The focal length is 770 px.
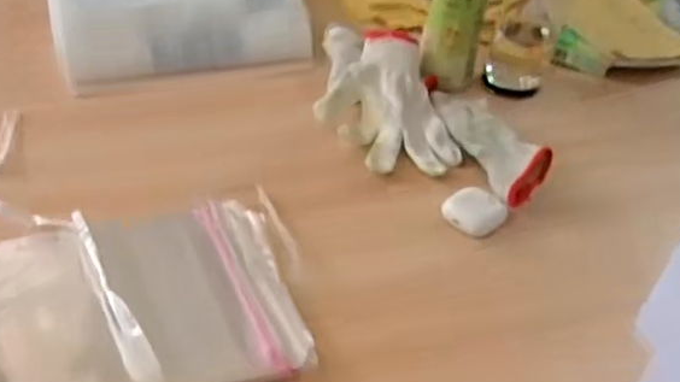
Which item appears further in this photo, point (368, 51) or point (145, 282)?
point (368, 51)

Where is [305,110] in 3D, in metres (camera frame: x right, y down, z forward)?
(-0.040, -0.086, 0.846)

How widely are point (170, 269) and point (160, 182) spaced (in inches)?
5.76

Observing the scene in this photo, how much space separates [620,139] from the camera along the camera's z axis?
87.9cm

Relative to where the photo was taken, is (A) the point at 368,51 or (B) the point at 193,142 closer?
(B) the point at 193,142

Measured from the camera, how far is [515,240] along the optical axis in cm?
73.3

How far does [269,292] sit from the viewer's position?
63.1 cm

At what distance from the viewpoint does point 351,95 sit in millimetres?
860

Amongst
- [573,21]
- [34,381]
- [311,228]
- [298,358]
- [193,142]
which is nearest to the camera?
[34,381]

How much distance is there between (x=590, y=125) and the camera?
898 millimetres

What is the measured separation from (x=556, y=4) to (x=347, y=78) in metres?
0.291

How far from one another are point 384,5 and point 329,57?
163 mm

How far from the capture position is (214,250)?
0.659 meters

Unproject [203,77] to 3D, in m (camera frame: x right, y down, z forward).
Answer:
(-0.162, -0.132, 0.901)

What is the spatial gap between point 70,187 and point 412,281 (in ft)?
1.109

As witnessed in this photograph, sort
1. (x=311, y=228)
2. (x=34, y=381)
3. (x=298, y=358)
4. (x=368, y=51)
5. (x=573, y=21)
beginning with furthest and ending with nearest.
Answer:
(x=573, y=21)
(x=368, y=51)
(x=311, y=228)
(x=298, y=358)
(x=34, y=381)

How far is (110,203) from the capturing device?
0.727 m

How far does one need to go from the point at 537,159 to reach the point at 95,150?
0.431 meters

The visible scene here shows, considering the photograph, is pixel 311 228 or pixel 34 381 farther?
pixel 311 228

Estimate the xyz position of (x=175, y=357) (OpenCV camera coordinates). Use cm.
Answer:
(-12.4, 12.6, 56.6)

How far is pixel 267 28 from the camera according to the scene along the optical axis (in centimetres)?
93.8

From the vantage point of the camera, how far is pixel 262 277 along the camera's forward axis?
25.29 inches

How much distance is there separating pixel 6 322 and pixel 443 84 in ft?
1.860
